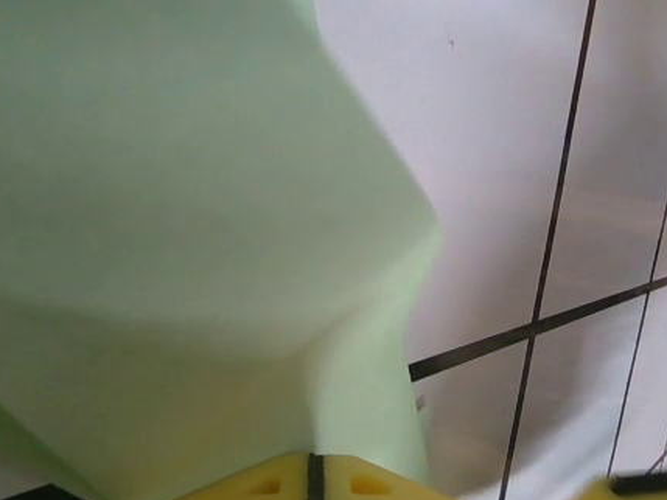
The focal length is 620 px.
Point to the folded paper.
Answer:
(125, 197)

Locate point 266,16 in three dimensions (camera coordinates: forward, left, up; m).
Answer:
(0.072, 0.008, 0.027)

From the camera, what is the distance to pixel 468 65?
0.351 feet

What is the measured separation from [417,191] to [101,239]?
0.06 m

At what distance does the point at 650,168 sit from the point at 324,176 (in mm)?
154

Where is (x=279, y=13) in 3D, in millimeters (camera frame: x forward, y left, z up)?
(73, 7, 28)

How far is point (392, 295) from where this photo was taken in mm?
104

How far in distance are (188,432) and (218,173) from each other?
32 millimetres

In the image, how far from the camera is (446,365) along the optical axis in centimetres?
12.3

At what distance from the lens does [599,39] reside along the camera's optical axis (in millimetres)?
147

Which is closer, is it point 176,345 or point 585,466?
point 176,345

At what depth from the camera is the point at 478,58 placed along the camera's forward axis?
0.11 meters

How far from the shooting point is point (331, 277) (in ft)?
0.30

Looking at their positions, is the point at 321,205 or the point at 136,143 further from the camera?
the point at 321,205

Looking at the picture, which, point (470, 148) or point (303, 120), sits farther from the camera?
point (470, 148)

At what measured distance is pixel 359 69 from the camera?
0.09 metres

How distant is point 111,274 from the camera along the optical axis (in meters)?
0.06

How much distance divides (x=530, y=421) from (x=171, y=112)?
0.446 feet
